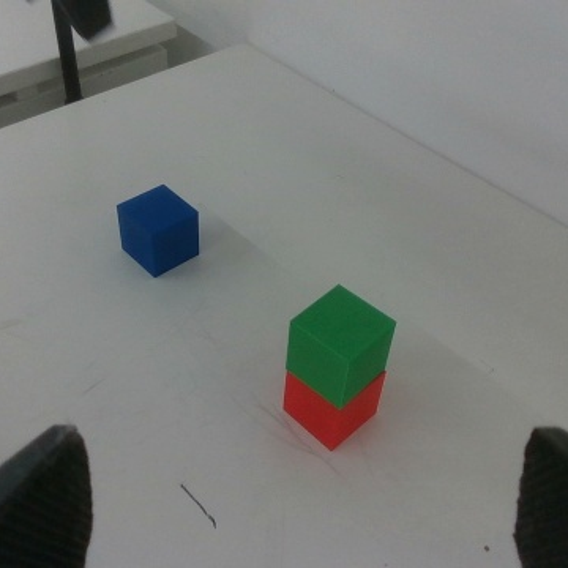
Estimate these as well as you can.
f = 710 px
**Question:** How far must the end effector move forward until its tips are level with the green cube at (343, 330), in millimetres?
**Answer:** Roughly 319 mm.

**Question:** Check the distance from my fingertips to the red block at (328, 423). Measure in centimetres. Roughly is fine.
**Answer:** Approximately 39 cm.

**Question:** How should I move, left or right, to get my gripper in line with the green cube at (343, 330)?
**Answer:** Right, no doubt.

